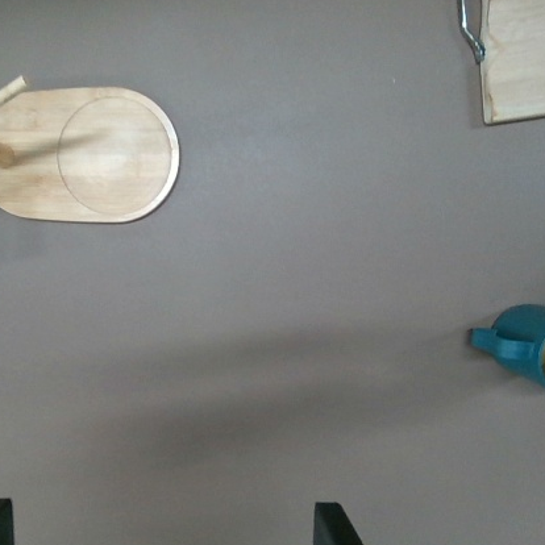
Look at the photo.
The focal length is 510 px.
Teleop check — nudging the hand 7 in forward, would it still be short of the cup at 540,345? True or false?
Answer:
true
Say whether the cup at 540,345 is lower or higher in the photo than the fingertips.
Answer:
higher
